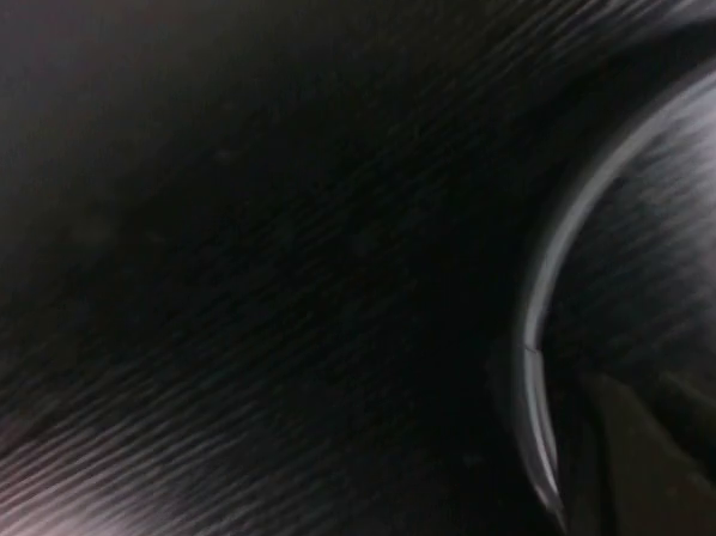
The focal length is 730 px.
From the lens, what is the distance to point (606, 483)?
9.1 cm

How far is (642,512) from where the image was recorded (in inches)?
3.15

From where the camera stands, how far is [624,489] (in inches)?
3.36

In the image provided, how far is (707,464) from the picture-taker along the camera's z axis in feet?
0.316

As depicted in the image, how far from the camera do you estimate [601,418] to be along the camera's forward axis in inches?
4.05

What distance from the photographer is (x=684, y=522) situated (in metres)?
0.078

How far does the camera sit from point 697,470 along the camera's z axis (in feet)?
0.322

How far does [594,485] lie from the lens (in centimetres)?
9.7

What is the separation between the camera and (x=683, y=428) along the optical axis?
0.335 ft
